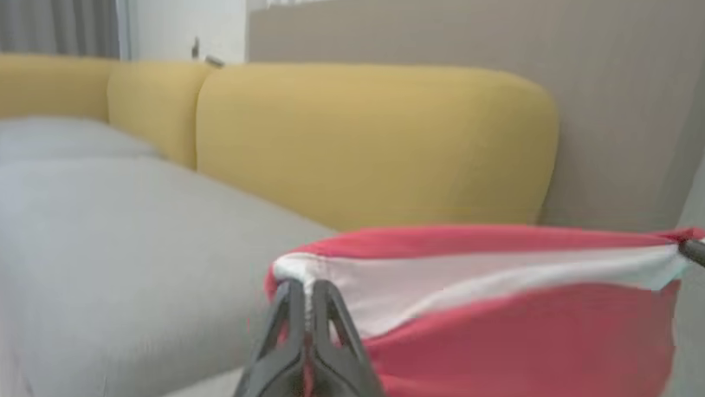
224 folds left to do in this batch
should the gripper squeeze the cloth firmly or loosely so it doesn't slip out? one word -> firmly
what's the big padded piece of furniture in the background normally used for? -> sitting or lounging
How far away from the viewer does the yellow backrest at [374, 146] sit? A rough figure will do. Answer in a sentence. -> In this image, the depth of the yellow backrest at [374, 146] is roughly 893 mm.
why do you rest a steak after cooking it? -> so it keeps its juices
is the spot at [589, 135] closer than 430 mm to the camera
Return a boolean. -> False
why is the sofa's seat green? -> it's not green, it's grey
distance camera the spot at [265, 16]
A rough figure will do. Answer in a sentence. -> The spot at [265, 16] lies at roughly 1712 mm from the camera.
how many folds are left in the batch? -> There are 224 folds left to do.
